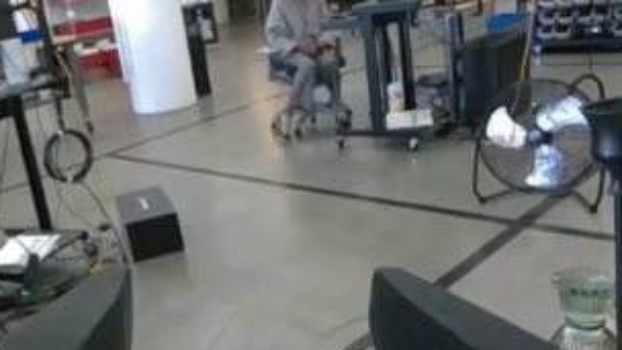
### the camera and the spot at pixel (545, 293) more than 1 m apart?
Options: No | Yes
Yes

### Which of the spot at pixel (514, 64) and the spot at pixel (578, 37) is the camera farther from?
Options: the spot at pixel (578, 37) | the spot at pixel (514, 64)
the spot at pixel (578, 37)

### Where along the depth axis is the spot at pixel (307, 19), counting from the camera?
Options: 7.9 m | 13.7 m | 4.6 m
4.6 m

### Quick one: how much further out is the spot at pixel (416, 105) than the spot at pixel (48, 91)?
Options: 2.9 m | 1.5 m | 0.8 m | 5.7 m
1.5 m

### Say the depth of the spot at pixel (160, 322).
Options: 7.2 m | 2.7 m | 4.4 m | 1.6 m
2.7 m

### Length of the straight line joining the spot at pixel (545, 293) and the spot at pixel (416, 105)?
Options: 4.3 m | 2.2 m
2.2 m

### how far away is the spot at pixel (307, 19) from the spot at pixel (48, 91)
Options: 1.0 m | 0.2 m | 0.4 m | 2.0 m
2.0 m

